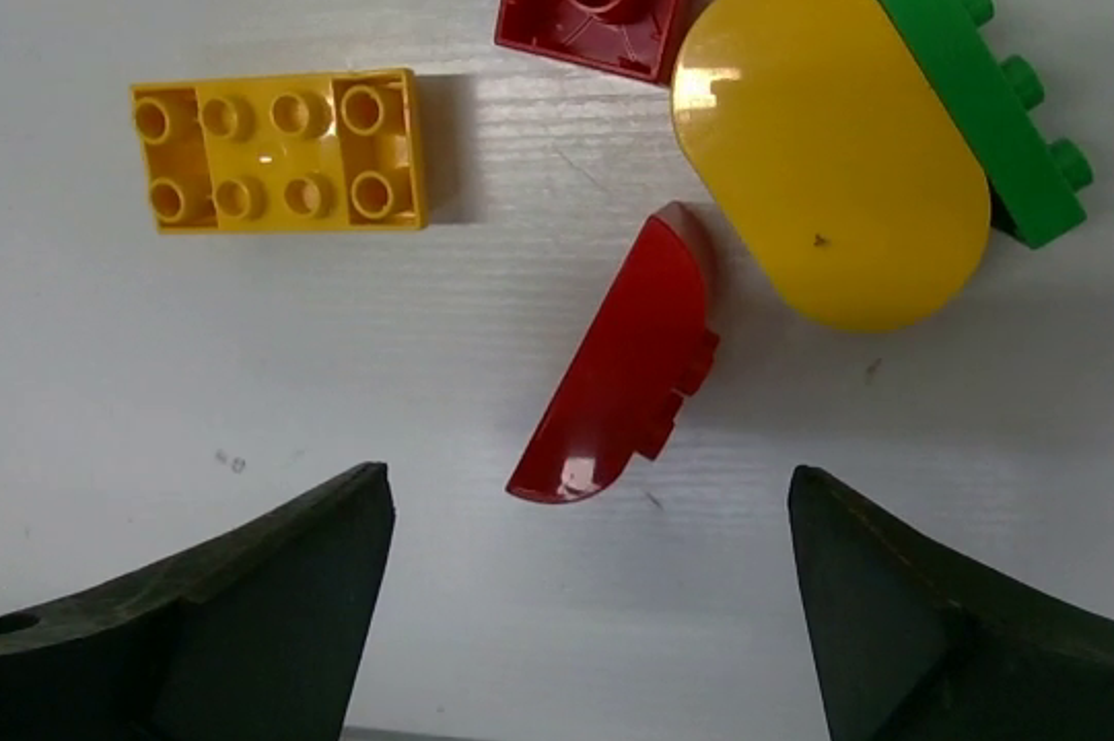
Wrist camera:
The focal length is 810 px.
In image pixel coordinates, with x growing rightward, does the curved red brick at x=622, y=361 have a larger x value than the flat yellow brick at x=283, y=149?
yes
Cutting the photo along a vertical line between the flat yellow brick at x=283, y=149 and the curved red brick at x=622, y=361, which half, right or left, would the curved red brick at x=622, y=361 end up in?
right
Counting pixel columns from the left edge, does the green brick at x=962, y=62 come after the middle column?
yes
